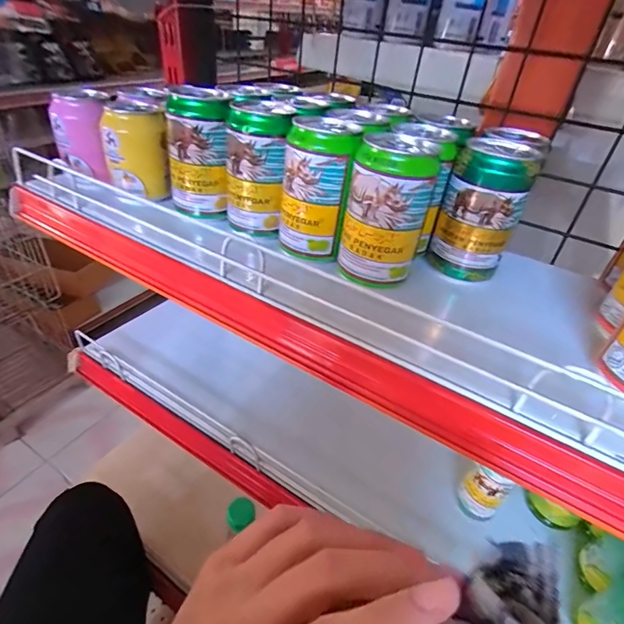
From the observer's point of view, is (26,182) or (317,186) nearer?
(317,186)

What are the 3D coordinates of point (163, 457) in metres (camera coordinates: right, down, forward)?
(-0.303, 0.297, 0.794)

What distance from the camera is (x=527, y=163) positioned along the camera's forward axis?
0.979ft

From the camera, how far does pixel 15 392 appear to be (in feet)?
4.009

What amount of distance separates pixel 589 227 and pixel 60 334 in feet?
4.719

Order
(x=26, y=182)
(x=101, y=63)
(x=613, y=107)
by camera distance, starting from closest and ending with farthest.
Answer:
(x=613, y=107), (x=26, y=182), (x=101, y=63)

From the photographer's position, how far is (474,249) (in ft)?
1.106

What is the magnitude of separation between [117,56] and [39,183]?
1249 millimetres

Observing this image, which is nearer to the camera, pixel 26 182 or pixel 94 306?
pixel 26 182

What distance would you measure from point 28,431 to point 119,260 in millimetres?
1127

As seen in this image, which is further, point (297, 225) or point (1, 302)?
point (1, 302)

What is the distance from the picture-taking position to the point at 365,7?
0.466m

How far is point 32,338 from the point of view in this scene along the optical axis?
124.7 centimetres

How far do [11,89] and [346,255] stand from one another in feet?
3.845

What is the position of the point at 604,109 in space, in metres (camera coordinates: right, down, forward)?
(0.287, -0.199, 0.381)

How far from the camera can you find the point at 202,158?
0.361 meters

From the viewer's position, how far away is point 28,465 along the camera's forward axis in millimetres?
1108

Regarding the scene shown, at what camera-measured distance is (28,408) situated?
1.204 meters

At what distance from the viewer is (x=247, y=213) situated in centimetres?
36.9

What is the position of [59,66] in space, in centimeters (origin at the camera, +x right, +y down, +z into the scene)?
(-72.1, -70.0, 111.0)

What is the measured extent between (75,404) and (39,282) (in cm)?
40.2

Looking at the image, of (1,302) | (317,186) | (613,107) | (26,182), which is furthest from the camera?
(1,302)

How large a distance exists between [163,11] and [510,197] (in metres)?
0.477
